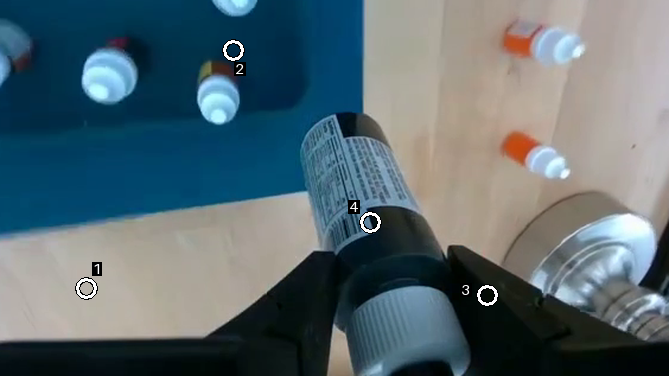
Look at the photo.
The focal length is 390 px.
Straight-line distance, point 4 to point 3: 35 mm.
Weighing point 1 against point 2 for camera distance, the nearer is point 2.
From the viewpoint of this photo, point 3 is 76 mm away.
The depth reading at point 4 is 100 mm.
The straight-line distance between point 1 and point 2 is 169 mm.
